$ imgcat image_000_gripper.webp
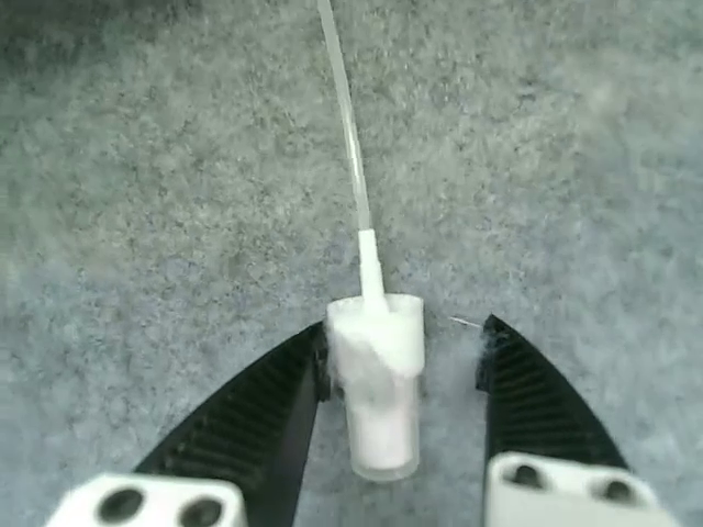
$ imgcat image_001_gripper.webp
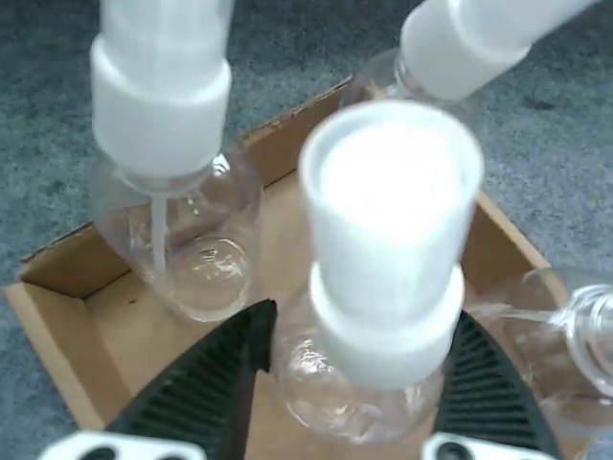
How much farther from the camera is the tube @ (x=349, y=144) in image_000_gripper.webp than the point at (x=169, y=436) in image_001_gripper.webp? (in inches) 2 inches
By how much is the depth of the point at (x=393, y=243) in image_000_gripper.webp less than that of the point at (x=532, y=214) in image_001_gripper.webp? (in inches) 3 inches
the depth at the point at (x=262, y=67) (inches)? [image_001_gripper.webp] 9 inches
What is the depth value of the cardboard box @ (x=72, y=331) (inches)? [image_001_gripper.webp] 6 inches
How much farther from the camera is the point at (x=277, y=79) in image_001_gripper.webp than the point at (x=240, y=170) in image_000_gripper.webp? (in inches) 4 inches
